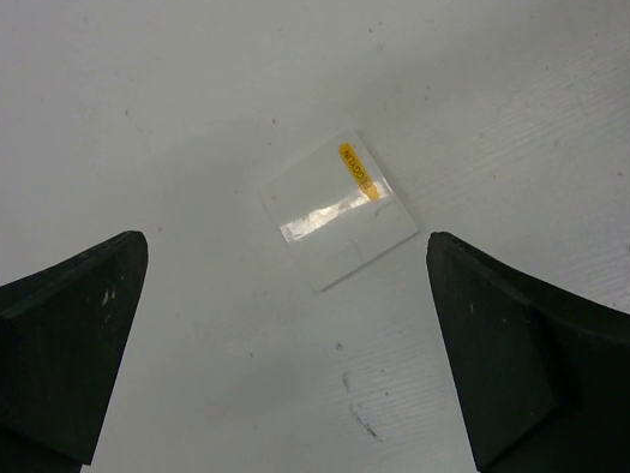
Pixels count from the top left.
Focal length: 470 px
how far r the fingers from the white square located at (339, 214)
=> About 0.152 m straight-line.
